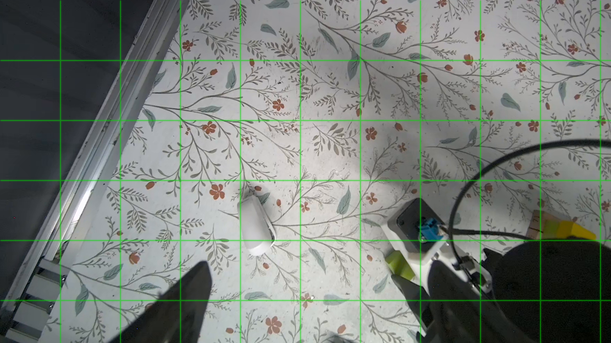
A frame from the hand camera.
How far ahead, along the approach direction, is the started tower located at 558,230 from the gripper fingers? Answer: 14.5 cm
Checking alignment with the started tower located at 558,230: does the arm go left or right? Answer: right
